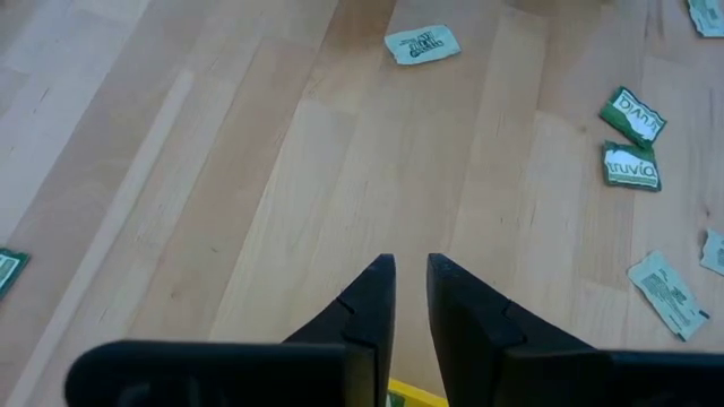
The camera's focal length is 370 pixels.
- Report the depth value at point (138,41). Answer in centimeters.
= 28.3
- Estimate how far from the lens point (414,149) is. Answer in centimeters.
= 28.6
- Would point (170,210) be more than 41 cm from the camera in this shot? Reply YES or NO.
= NO.
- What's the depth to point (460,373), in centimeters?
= 7.5
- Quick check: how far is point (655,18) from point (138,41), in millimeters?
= 472
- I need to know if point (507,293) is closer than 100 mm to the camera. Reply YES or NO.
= NO.
